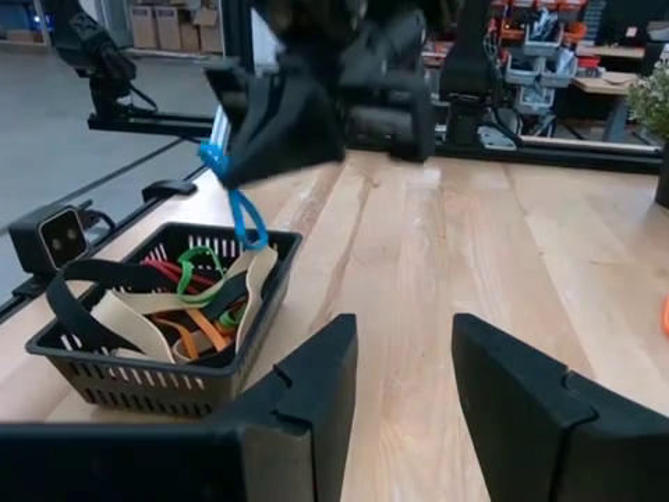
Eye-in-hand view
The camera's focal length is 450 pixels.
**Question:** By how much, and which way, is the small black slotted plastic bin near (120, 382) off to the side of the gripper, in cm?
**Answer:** Probably 13.9 cm left.

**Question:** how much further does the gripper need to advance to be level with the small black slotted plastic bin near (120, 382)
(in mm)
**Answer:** 106 mm more.

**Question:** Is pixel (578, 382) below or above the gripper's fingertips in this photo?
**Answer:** Pixel (578, 382) appears below the gripper's fingertips in the photo.

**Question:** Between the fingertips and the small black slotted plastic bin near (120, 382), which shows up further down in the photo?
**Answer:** In the photo, the small black slotted plastic bin near (120, 382) appears further down.

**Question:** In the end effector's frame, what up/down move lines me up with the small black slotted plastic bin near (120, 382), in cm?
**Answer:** You'd move 9.4 cm down.

